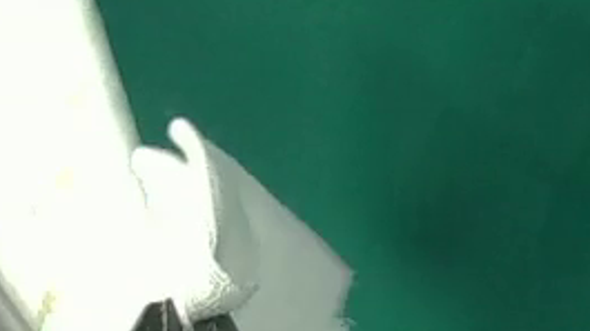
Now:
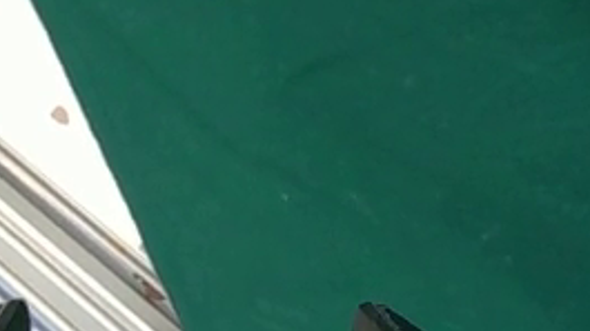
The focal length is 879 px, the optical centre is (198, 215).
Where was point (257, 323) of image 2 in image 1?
out of view
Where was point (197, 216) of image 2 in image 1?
out of view
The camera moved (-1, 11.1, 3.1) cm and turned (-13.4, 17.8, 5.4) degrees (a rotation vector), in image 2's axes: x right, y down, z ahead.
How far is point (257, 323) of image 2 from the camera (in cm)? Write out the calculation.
Same point in image 1: out of view, so can't triangulate
Depth ≈ 31.2 cm
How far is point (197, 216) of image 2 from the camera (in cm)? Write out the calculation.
Same point in image 1: out of view, so can't triangulate
Depth ≈ 30.0 cm
